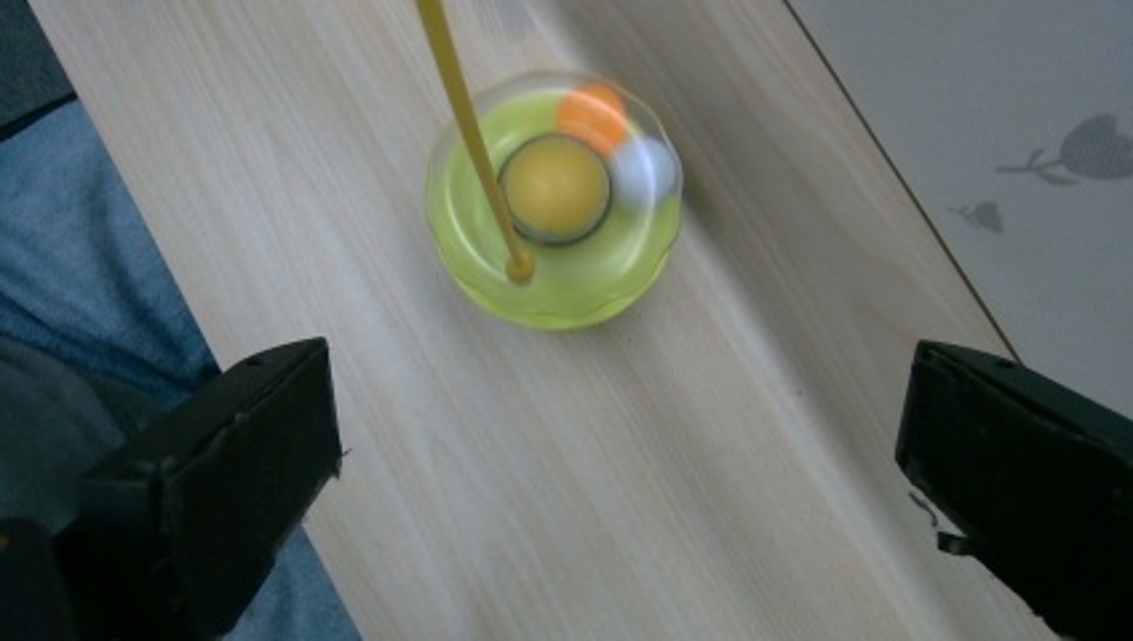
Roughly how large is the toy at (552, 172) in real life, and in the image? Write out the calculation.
Actual size ≈ 3.4 cm
Edges: (540, 136), (577, 239)
Size in pixels = √((577 − 540)² + (239 − 136)²) = 109 px
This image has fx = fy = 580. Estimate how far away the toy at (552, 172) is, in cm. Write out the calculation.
Distance from the camera = focal length × actual size / size in pixels = 580 × 3.4 / 109 = 18.1 cm
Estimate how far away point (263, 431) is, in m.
0.071
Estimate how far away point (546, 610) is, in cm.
22.7
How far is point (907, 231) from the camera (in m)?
0.234
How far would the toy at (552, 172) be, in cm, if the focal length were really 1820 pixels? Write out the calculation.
Distance from the camera = focal length × actual size / size in pixels = 1820 × 3.4 / 109 = 56.8 cm
